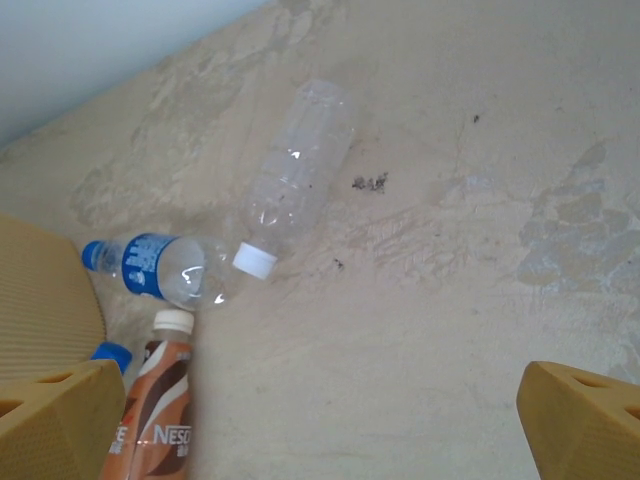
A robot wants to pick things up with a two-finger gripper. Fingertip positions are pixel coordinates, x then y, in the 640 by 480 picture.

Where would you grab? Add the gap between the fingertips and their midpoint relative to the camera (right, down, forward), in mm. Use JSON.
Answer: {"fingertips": [[240, 199], [316, 242]], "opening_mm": 84, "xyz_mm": [-34, -15, 320]}

